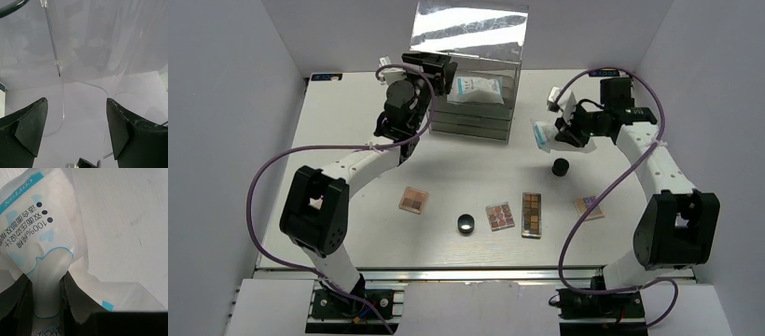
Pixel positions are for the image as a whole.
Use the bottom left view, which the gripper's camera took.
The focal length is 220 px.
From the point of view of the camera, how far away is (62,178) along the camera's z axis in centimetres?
12.3

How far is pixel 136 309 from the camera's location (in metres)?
0.357

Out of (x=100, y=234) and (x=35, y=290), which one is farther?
(x=100, y=234)

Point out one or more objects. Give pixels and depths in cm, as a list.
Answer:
- white blue-printed soft packet (29, 240): 11.6 cm

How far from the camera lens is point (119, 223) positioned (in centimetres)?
34.4

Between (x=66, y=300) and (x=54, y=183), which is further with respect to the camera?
(x=54, y=183)

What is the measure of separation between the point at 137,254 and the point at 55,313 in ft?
0.838

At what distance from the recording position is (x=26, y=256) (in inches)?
4.59

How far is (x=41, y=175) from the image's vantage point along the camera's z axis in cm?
11.9

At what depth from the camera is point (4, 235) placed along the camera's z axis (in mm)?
119

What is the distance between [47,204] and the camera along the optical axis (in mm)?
118

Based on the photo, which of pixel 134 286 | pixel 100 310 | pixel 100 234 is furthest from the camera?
pixel 134 286

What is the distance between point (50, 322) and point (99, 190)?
9.68 inches

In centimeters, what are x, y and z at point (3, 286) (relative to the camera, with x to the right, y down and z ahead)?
(-11.2, 4.7, 28.8)

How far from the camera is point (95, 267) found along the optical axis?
334 millimetres

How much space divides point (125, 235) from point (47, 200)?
0.246 m

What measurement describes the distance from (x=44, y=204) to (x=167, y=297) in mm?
329

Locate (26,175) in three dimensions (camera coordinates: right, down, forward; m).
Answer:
(-0.034, -0.046, 0.124)
